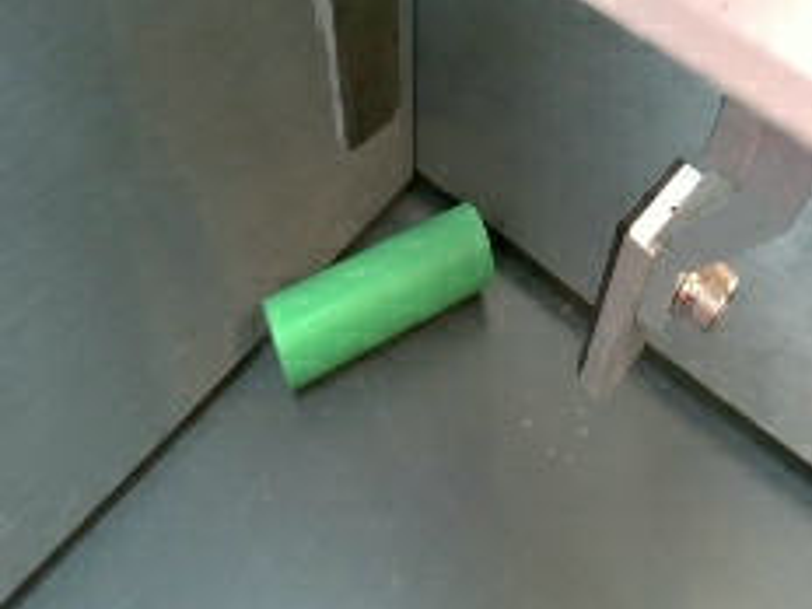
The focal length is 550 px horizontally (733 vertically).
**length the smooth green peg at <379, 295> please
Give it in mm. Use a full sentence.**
Measured end to end, the smooth green peg at <379, 295> is approximately 100 millimeters.

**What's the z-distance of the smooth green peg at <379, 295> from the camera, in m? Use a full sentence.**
The smooth green peg at <379, 295> is at a depth of 0.237 meters.

